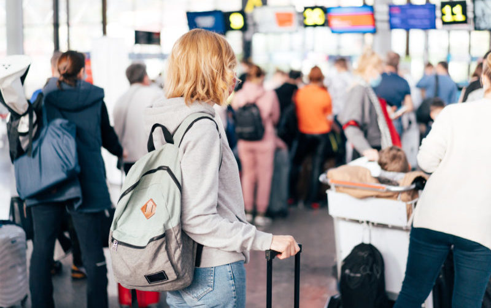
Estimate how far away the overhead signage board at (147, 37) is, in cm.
823.4
